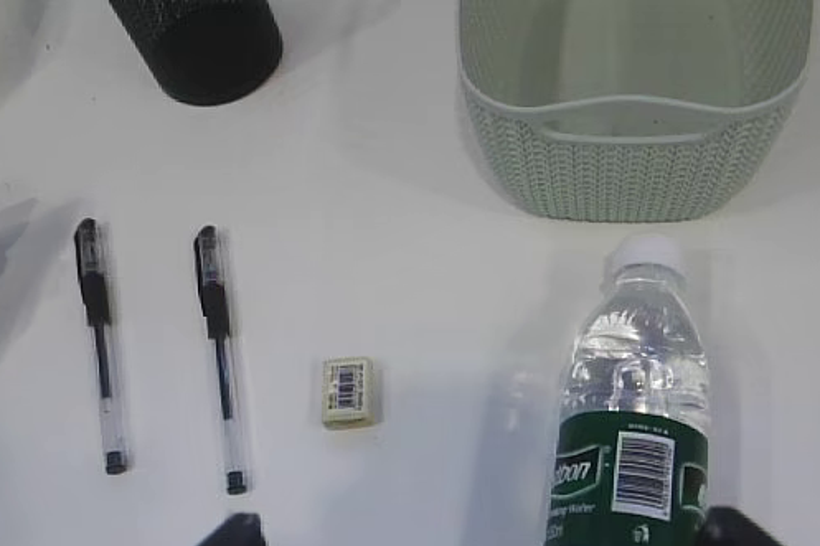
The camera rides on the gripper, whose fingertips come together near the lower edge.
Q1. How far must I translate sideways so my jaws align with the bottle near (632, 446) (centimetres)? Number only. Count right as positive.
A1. 6.1

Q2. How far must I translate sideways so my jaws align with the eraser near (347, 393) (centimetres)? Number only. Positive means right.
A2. -5.5

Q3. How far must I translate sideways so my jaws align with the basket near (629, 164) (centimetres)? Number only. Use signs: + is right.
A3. 7.2

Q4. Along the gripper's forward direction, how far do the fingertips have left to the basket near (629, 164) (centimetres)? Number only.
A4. 25.8

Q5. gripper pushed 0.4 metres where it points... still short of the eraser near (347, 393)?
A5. no

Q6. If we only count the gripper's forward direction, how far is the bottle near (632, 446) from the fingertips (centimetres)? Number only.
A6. 15.9

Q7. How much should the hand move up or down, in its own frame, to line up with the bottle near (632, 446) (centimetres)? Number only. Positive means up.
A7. -7.8

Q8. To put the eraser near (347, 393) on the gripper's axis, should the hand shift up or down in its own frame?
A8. down

